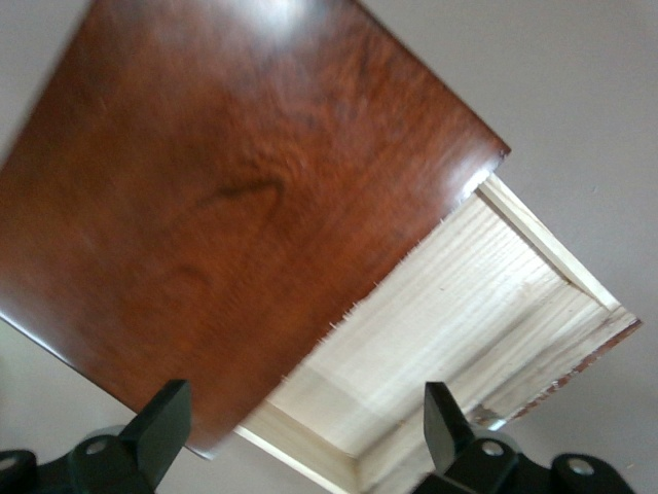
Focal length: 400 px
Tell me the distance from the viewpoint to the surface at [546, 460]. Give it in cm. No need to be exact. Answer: Estimated at 56cm.
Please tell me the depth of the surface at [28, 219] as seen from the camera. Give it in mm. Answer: Approximately 286mm.
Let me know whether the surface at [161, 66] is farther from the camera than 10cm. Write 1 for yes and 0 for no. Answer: 1
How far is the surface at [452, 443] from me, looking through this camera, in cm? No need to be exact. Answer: The surface at [452, 443] sits about 12cm away.
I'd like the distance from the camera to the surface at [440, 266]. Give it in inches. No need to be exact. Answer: The surface at [440, 266] sits about 18in away.
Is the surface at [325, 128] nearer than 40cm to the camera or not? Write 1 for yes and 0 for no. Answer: 1
